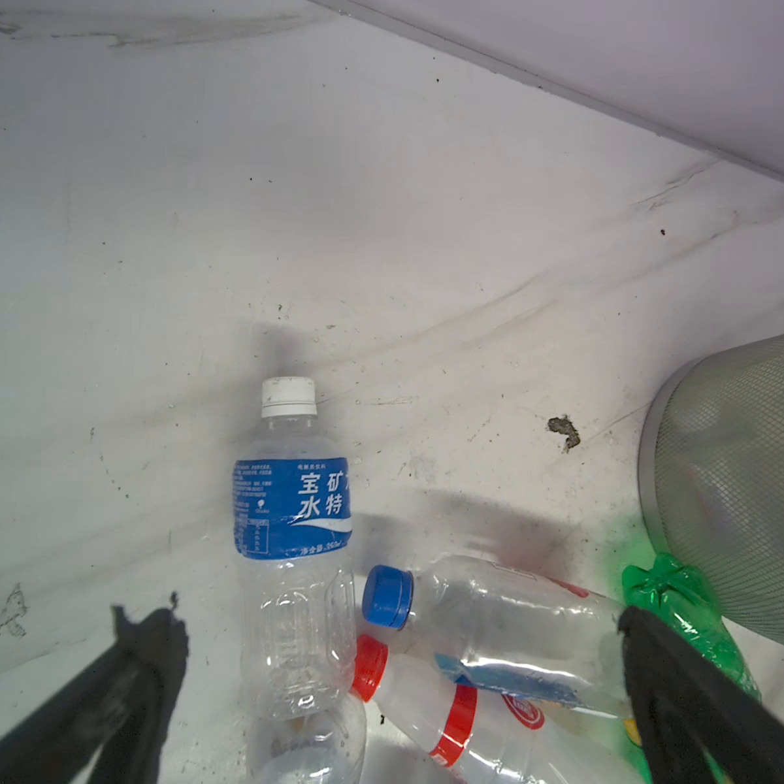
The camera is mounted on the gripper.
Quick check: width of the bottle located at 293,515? Just about 5.5 centimeters.
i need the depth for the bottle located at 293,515 Approximately 22.3 centimeters.
